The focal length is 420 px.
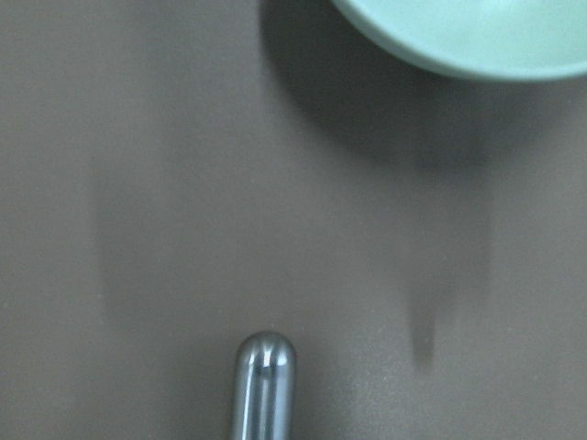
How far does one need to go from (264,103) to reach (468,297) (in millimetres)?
128

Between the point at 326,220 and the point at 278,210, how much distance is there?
0.88 inches

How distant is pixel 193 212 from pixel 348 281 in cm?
7.8

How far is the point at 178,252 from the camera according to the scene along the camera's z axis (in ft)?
0.653

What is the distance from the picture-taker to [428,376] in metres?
0.198

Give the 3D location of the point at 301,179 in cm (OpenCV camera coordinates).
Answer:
(0.3, -1.8, 19.3)

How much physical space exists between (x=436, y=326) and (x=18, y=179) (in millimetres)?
207

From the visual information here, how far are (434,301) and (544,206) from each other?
6.4 centimetres

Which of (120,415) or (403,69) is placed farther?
(120,415)

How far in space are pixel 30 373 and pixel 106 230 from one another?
83 mm

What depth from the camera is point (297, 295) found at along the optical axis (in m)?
0.198

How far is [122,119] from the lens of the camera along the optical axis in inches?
7.65

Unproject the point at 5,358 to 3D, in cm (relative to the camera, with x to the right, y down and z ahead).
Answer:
(-14.3, 6.9, 20.8)

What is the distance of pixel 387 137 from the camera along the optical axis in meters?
0.189

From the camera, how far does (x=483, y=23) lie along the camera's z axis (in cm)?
17.4

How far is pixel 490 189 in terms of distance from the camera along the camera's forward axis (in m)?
0.189

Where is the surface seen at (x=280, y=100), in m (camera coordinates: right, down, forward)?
(-0.006, -0.053, 0.190)

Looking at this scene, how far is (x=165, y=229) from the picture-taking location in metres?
0.198

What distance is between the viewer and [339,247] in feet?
0.639
